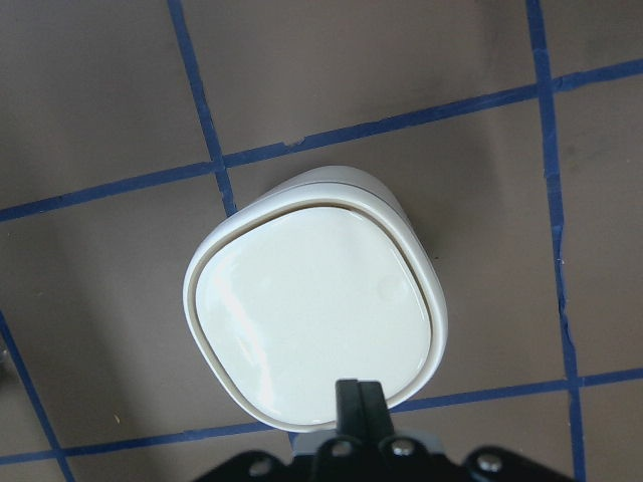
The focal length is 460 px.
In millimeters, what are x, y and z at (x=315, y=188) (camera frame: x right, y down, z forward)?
(-6, -24, 227)

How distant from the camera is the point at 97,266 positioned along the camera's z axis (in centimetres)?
39.3

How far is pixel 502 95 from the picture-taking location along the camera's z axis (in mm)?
329

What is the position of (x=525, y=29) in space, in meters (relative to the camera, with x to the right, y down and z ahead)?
(0.135, -0.142, 0.315)

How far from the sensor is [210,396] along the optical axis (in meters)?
0.420

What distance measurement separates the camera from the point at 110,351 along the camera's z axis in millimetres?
417

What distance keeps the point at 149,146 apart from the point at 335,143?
144 mm

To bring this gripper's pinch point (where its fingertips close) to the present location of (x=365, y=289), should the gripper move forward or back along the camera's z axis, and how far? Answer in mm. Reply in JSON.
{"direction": "forward", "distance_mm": 73}

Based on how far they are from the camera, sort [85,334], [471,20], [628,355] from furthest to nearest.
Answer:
1. [85,334]
2. [628,355]
3. [471,20]

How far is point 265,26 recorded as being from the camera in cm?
32.9

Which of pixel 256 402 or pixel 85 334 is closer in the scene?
pixel 256 402

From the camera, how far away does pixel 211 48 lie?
0.335m

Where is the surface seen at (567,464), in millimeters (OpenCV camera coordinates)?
(212, 200, 408)

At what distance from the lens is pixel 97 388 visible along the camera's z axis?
1.408 feet

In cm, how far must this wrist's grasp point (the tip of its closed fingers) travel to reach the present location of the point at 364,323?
8.0

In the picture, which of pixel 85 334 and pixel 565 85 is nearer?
pixel 565 85

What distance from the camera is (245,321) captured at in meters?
0.244

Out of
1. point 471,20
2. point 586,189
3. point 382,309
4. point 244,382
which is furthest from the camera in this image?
point 586,189

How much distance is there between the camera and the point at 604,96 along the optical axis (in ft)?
1.060

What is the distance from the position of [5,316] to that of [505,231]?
437 mm

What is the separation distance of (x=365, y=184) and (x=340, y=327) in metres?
0.114

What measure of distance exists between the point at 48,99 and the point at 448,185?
1.024ft

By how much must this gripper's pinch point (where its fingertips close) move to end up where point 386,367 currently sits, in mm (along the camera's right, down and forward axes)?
(20, 8, 84)

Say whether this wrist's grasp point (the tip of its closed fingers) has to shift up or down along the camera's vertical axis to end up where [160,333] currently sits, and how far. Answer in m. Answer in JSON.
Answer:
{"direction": "down", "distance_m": 0.024}

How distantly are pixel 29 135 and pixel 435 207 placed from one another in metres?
0.322

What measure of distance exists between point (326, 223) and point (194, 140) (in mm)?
179

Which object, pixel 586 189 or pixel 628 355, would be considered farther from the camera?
pixel 628 355
